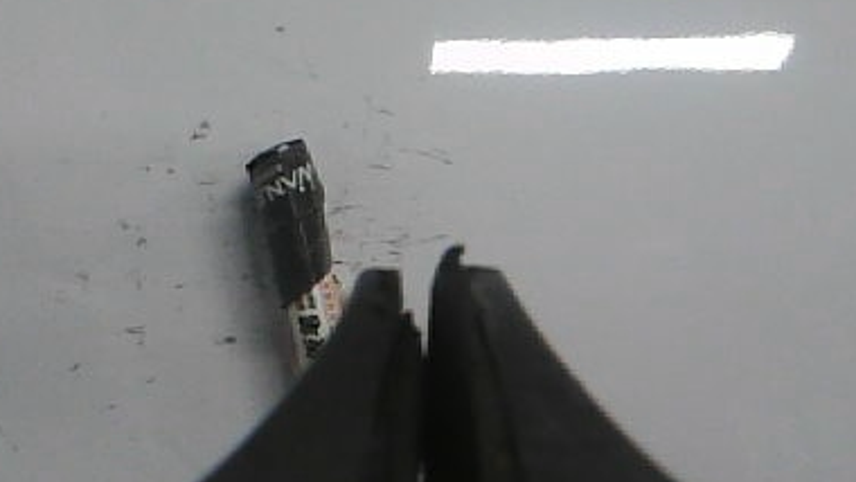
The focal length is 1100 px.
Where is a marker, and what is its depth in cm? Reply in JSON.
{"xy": [287, 185], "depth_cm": 33.0}
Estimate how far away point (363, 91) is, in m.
0.36
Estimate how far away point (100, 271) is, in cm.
35.4
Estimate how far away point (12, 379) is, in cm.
35.2
